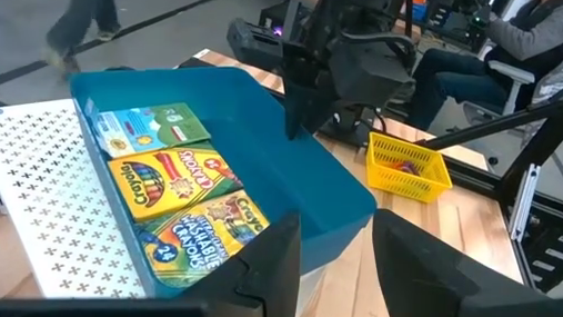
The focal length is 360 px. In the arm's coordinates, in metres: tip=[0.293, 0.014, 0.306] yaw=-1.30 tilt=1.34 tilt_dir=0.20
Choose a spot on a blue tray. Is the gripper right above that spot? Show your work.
Blue tray: pixel (282, 168)
Going straight down, the gripper lands: below the image
Error right in the image ≈ 0.004 m
Error up in the image ≈ 0.235 m
Image right, in the arm's axes = (cos(yaw), sin(yaw)) = (cos(-1.30), sin(-1.30)) = (0.267, -0.964)
Image up, in the arm's axes = (-sin(yaw), cos(yaw)) = (0.964, 0.267)
Move = error right × image right + error up × image up = 0.004 × (0.267, -0.964) + 0.235 × (0.964, 0.267) = (0.228, 0.059) m
Goal = tip + move = (0.293, 0.014) + (0.228, 0.059) = (0.521, 0.073) m
Length of the move = √(0.228² + 0.059²) = 0.236 m
Lined up (within 0.02 m)? 0.236 ≥ 0.02, so no
